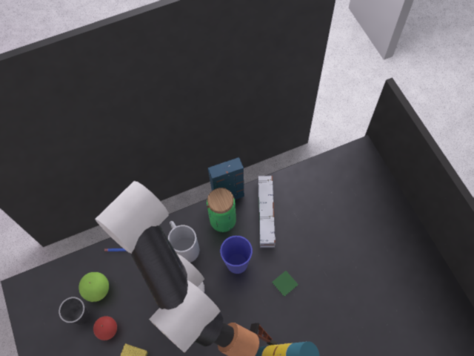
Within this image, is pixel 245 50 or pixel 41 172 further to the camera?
pixel 41 172

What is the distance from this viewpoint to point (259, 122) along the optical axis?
80.01 inches

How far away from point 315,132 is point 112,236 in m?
1.489

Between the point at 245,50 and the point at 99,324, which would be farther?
the point at 245,50

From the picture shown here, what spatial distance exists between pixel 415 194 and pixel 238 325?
0.687 meters

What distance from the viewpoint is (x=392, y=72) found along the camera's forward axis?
251.6 centimetres

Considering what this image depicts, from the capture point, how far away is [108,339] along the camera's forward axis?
4.621 ft

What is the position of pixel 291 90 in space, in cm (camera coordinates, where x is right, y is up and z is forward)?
(19.4, 31.2, 192.3)

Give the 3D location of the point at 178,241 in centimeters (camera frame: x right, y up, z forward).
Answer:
(-16.6, -18.1, 154.2)

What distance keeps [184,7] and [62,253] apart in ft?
4.040

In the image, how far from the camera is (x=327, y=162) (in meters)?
1.643

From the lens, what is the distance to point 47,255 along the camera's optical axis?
2.173m

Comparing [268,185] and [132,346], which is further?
[268,185]

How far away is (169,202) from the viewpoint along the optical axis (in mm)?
2260

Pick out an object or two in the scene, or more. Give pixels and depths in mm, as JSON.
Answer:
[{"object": "tile", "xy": [284, 283], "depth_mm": 1482}, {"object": "box", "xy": [266, 211], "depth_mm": 1536}]

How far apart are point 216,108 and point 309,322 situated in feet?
2.551

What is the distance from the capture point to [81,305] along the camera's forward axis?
56.87 inches

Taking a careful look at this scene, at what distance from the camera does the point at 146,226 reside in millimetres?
1036
